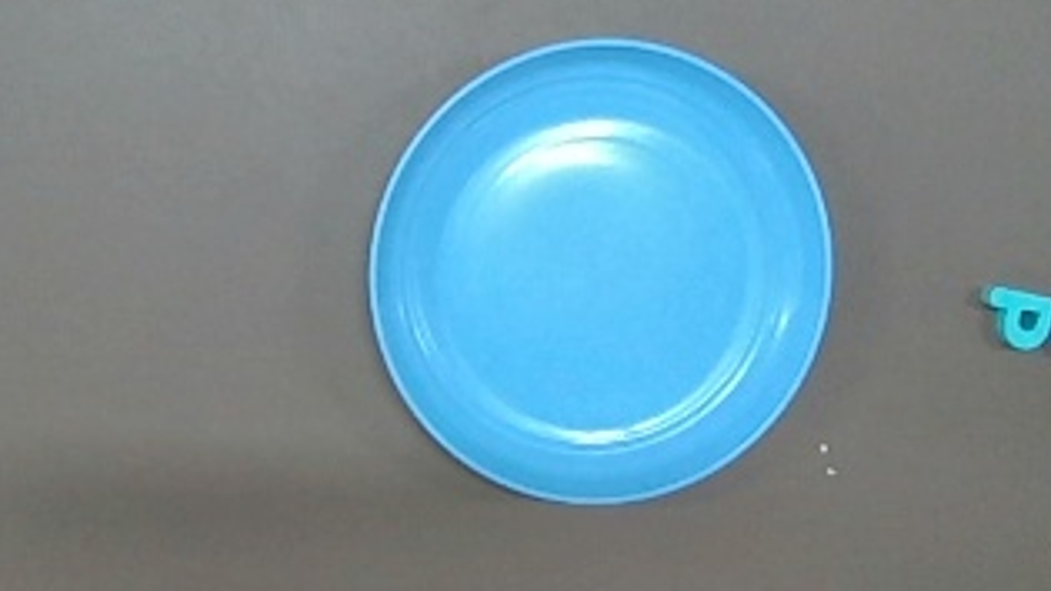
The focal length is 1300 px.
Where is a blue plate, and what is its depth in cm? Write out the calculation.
Position in the image: (605, 232)
Opposite edges: (600, 41), (600, 502)
Size in the image = 502 - 41 = 461 px
Actual size ~ 19.7 cm
Depth = focal length * actual size / size in the image = 1300 * 19.7 / 461 = 55.6 cm
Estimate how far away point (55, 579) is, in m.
0.584
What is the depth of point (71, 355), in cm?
56.9
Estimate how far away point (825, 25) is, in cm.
56.0
